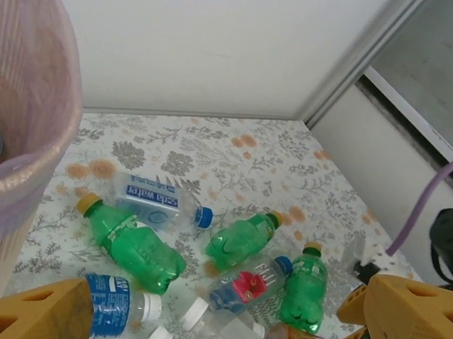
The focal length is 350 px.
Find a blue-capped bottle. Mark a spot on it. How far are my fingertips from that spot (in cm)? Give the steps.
Where the fingertips would meet: pixel (228, 294), depth ≈ 9.3 cm
Blue-capped bottle: pixel (165, 206), depth ≈ 48.6 cm
Forward = object depth − fingertip depth = 48.6 − 9.3 = 39.3 cm
Right of the fingertips ≈ -8.0 cm
Down from the fingertips ≈ 2.3 cm
Total distance = √(forward² + right² + down²) = √(39.3² + (-8.0)² + 2.3²) = 40.2 cm
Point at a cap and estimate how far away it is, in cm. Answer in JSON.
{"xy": [160, 337], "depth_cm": 37.9}
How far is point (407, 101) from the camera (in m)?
0.884
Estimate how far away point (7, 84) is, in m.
0.304
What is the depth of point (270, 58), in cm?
81.5
